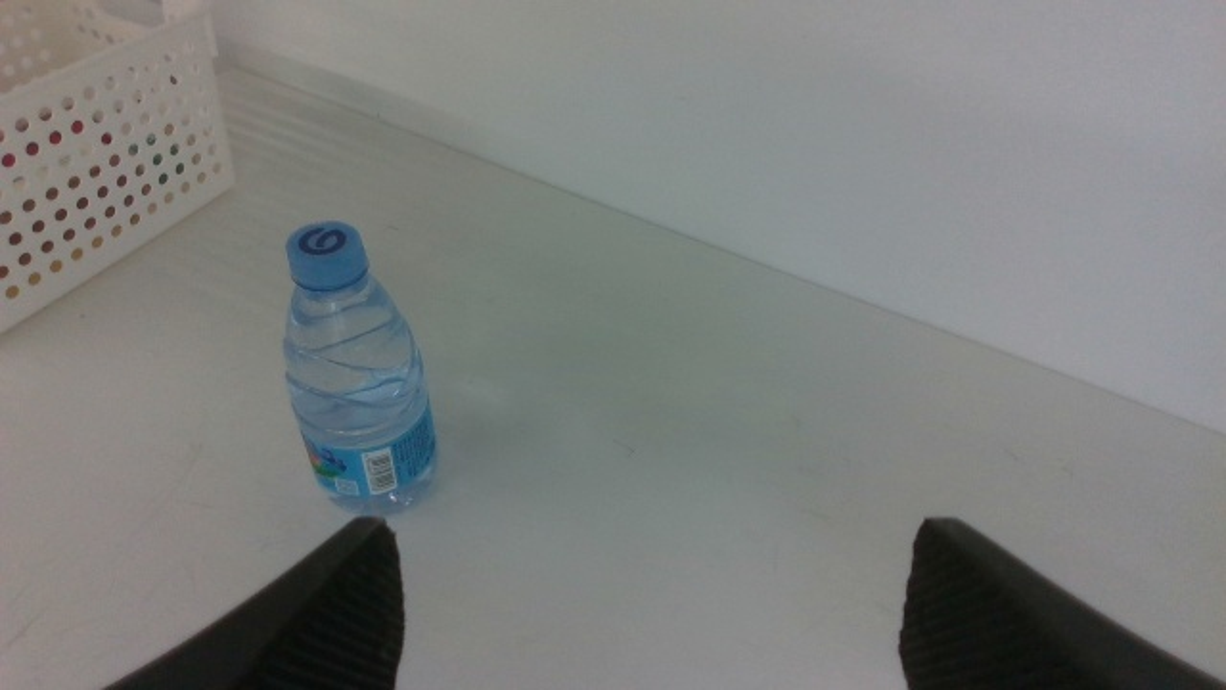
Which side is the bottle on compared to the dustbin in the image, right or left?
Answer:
Right
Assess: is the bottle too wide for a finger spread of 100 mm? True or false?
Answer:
False
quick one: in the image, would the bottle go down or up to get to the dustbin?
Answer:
Up
